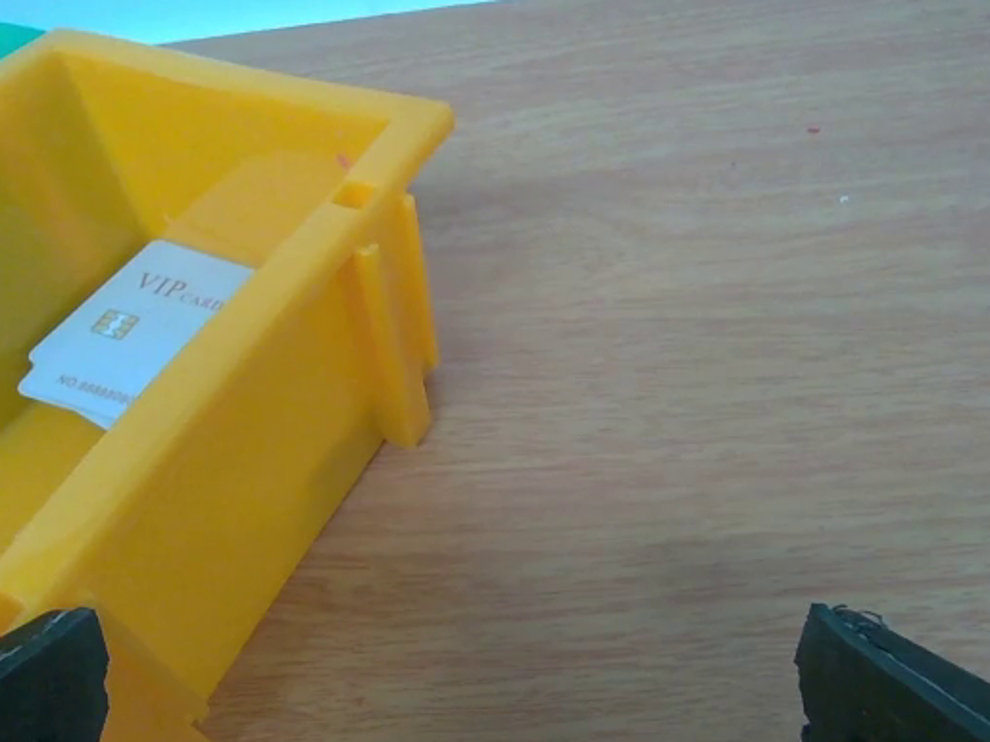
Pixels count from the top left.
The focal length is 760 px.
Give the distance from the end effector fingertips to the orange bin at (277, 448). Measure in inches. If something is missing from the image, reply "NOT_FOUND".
2.3 inches

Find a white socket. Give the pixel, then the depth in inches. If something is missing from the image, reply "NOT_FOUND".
NOT_FOUND

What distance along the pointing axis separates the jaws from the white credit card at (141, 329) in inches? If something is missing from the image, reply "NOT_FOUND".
4.7 inches

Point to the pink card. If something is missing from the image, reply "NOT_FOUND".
NOT_FOUND

